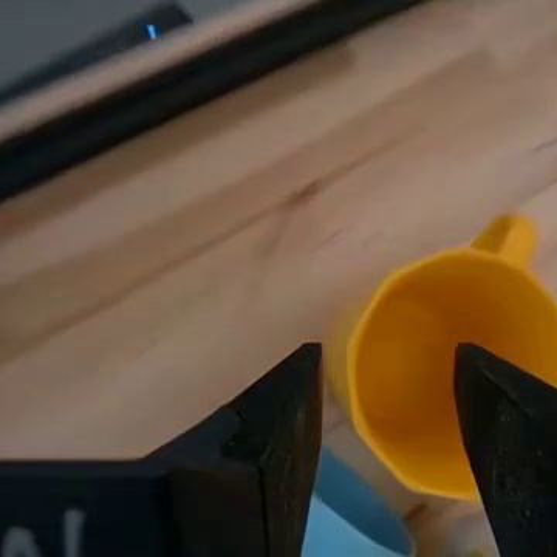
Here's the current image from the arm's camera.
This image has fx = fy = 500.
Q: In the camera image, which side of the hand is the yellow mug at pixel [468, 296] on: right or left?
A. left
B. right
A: B
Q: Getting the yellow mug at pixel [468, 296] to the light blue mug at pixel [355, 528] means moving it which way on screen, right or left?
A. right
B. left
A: B
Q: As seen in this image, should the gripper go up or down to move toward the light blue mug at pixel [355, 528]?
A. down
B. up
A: A
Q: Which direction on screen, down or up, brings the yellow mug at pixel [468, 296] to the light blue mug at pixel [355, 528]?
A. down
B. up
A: A
